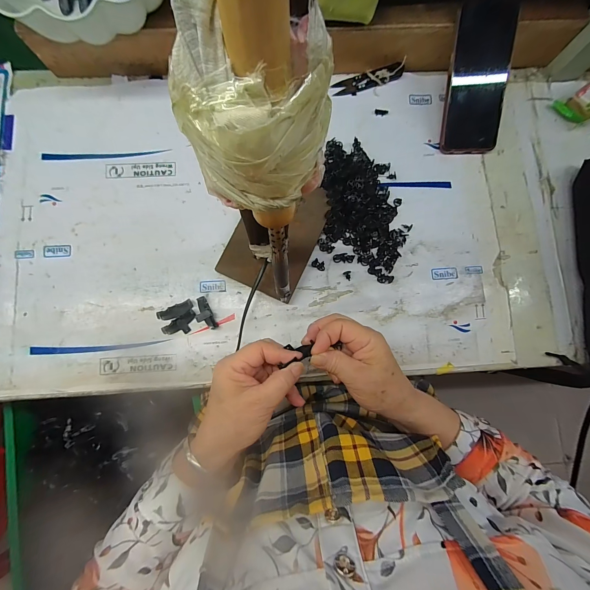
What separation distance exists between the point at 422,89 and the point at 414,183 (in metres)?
0.149

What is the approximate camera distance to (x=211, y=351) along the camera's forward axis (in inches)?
13.72

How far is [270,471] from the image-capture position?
245 millimetres

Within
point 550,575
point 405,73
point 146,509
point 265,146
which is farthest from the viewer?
point 405,73

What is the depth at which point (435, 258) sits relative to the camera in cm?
36.9

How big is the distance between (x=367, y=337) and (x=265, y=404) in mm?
113

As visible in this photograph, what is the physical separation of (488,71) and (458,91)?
44 millimetres

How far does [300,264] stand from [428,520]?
27.2cm

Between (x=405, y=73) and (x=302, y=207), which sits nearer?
(x=302, y=207)

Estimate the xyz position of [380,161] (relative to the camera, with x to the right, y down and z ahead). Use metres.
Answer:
(0.115, -0.180, 0.380)

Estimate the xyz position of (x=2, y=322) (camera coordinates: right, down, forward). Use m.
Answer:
(-0.360, 0.034, 0.346)

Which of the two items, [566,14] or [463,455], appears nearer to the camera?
[463,455]

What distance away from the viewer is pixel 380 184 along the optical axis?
0.377 m

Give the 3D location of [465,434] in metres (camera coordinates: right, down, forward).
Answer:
(0.165, 0.135, 0.273)

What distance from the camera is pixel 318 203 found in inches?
14.23

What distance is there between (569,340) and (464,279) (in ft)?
0.507

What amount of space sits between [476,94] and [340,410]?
1.504ft

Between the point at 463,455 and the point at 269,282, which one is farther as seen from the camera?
the point at 269,282

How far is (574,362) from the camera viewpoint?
1.149 ft

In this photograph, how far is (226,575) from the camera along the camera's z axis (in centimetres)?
18.4

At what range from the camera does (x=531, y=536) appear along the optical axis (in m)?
0.176

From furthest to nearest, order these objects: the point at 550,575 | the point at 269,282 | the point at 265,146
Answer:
the point at 269,282, the point at 550,575, the point at 265,146

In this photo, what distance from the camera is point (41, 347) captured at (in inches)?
13.54
